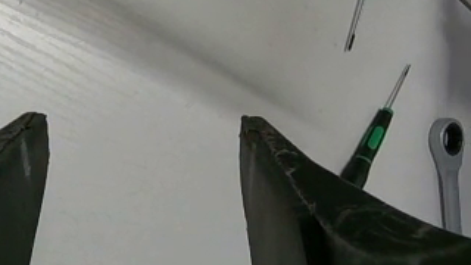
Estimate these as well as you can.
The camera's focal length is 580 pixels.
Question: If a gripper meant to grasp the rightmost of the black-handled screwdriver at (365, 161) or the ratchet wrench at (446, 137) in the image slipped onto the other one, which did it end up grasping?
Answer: the black-handled screwdriver

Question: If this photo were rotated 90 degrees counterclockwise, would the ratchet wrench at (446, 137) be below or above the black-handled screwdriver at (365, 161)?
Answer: above

